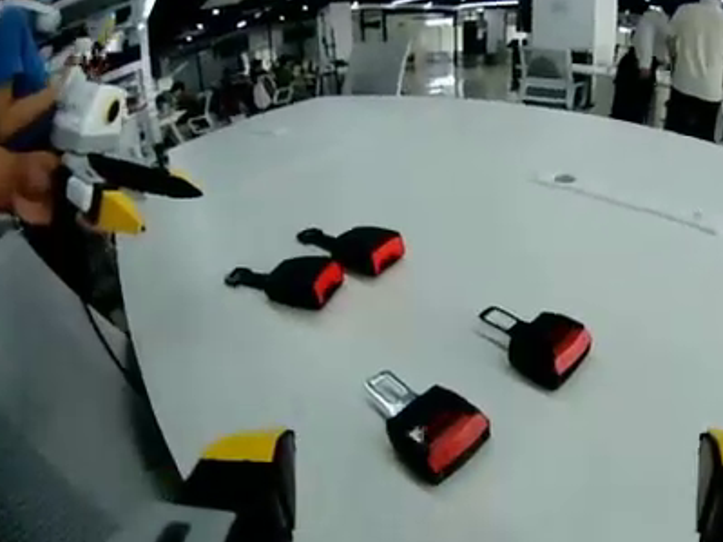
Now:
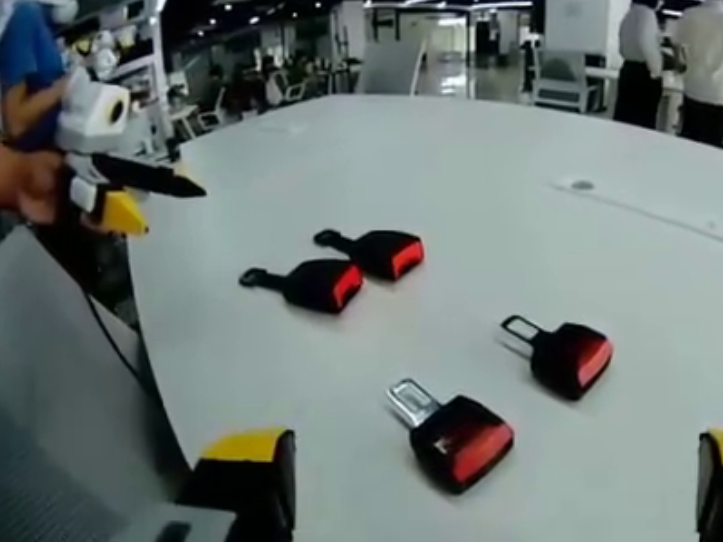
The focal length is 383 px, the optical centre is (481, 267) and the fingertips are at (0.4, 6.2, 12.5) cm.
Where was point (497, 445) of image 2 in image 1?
[473, 434]
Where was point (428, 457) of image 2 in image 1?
[404, 448]
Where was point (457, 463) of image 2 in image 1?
[432, 453]
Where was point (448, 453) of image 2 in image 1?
[423, 443]
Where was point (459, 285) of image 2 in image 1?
[440, 278]
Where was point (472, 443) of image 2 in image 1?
[447, 432]
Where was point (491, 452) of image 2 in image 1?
[467, 441]
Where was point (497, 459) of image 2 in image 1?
[473, 449]
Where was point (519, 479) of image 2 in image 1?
[497, 469]
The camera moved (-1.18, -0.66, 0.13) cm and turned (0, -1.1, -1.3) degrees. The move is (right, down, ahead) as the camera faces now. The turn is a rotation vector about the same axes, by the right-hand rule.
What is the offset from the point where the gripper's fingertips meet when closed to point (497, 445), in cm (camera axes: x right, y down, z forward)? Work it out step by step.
Match in image 1: (473, 434)
Lens distortion: too large to triangulate
Depth ≈ 20.7 cm
Right of the camera ≈ 1.0 cm
Down from the camera ≈ 10.4 cm
Offset = (right, down, depth) - fingertips = (1.0, 10.4, 20.7) - (0.4, 6.2, 12.5) = (0.6, 4.2, 8.2) cm
Is that point where the fingertips would close? no
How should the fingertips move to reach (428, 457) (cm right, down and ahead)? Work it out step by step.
Match in image 1: (404, 448)
Lens distortion: too large to triangulate
Depth ≈ 20.2 cm
Right of the camera ≈ -3.1 cm
Down from the camera ≈ 11.1 cm
Offset = (right, down, depth) - fingertips = (-3.1, 11.1, 20.2) - (0.4, 6.2, 12.5) = (-3.5, 4.9, 7.7) cm
Is that point where the fingertips would close? no
